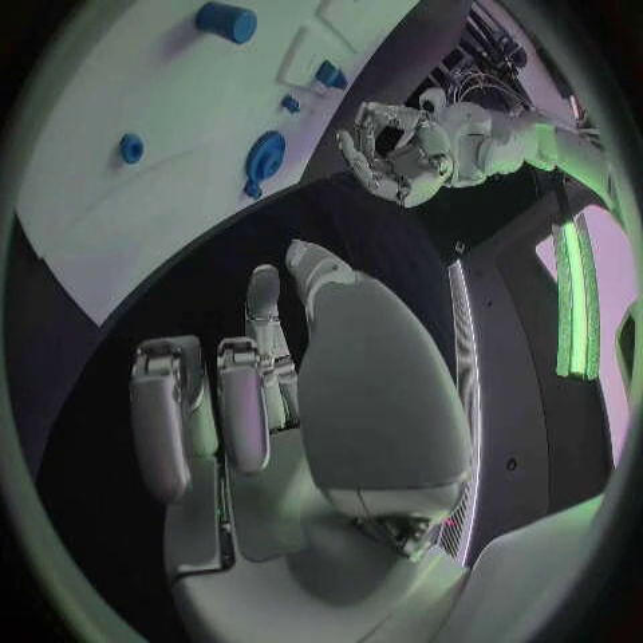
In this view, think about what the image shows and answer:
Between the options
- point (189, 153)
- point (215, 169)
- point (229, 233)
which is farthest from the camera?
point (229, 233)

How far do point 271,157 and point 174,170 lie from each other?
12.1cm

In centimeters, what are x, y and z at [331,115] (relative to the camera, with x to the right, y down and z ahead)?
(2.5, -28.3, 23.7)

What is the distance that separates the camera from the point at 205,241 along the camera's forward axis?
0.221 meters

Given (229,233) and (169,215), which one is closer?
(169,215)

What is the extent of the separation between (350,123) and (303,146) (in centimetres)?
15.3

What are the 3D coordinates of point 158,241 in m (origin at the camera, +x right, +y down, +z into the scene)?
(-0.160, -0.064, 0.135)

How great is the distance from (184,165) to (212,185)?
52 mm

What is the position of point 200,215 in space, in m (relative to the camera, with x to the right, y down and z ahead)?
(-0.137, -0.099, 0.173)

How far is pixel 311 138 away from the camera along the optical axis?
0.254 metres

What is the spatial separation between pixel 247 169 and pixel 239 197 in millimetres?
45

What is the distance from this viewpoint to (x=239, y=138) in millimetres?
139

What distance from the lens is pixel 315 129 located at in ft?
0.780

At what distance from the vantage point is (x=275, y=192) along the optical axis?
0.310 metres

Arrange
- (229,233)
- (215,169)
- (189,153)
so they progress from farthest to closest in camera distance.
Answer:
(229,233) > (215,169) > (189,153)

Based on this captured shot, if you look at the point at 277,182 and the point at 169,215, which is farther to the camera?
the point at 277,182

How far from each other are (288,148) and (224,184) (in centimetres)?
11.6

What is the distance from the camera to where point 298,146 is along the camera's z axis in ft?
0.797

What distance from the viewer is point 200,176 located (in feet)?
0.435

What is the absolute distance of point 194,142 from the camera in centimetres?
9.9

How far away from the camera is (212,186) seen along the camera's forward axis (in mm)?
159
